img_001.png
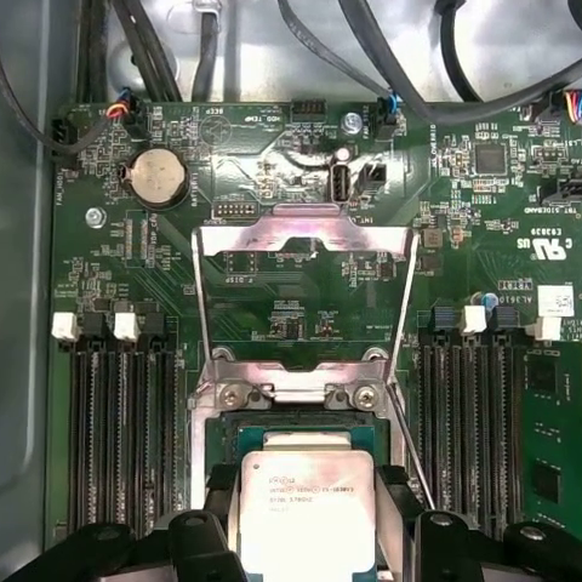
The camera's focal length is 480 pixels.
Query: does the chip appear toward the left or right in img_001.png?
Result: right
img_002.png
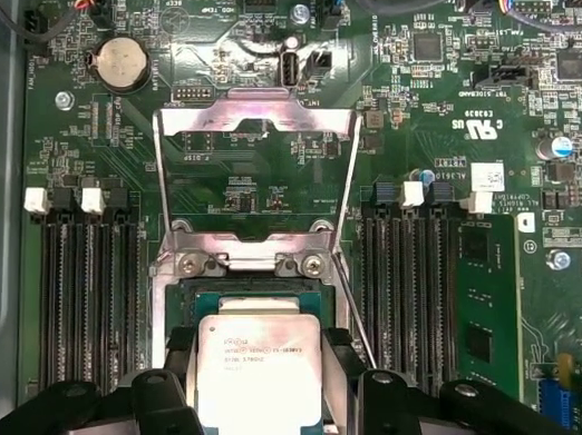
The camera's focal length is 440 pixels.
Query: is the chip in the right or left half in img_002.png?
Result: right
